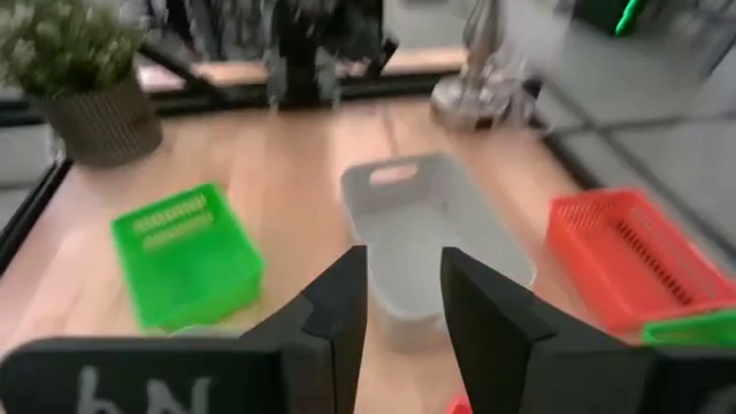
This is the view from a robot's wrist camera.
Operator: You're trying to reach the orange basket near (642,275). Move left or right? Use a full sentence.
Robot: To line up with the orange basket near (642,275), the gripper must shift right.
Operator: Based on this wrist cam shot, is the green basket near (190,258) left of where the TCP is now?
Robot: yes
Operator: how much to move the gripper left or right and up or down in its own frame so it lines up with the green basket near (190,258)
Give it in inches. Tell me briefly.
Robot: It's 8.3in left and 5.7in down in the gripper's frame.
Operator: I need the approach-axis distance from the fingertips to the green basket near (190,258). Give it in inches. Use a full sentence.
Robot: Along the tool axis, the green basket near (190,258) sits beyond the tool tip by 10.9in.
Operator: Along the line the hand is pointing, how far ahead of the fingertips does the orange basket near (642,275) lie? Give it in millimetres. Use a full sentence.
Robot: Looking down the gripper's axis, the fingertips are behind the orange basket near (642,275) by 265mm.
